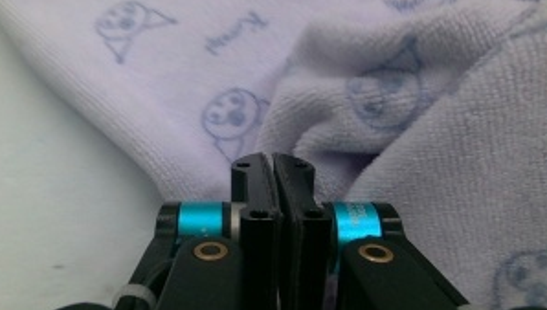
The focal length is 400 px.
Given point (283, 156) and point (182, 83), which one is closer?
point (283, 156)

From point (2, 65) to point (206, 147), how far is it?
9.2 cm

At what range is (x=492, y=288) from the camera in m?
0.097

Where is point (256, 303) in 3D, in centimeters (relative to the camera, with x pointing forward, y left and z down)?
(8.1, 0.4, 3.1)

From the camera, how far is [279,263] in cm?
8.4

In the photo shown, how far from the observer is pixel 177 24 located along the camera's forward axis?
15.5cm

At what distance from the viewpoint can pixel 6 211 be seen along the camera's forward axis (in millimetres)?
115

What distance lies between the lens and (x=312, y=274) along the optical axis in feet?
0.261

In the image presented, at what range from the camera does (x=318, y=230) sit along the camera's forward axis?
7.8 centimetres

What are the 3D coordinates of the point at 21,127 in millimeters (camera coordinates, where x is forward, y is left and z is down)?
(128, 87, -10)

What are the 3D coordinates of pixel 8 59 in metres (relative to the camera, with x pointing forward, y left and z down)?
(0.141, 0.100, -0.036)

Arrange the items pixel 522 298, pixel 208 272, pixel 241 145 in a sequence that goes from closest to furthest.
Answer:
pixel 208 272, pixel 522 298, pixel 241 145

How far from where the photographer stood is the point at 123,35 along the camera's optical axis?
0.150m

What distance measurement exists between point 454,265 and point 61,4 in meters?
0.167

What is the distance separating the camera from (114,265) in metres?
0.111

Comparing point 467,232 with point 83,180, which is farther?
point 83,180

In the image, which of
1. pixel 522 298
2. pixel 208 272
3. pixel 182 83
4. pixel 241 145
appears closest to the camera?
pixel 208 272

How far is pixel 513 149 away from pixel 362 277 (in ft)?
0.178

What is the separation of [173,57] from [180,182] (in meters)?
0.065

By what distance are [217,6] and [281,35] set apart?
3.0 centimetres

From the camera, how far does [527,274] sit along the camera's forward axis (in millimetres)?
98

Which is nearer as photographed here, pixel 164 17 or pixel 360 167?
pixel 360 167

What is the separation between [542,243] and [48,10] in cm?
18.1
